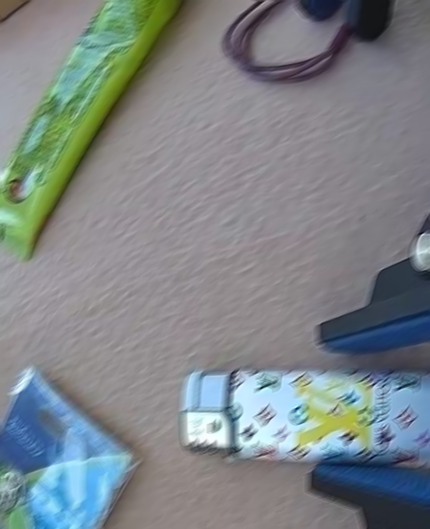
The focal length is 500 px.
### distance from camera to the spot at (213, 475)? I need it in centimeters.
13.1

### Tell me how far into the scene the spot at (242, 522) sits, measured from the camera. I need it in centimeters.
12.3

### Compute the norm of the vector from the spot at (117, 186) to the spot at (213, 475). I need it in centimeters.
10.9

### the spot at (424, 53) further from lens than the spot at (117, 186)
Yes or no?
no

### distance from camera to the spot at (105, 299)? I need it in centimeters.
16.8

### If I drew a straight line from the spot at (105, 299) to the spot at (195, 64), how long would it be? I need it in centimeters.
9.8

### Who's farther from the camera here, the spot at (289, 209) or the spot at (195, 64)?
spot at (195, 64)

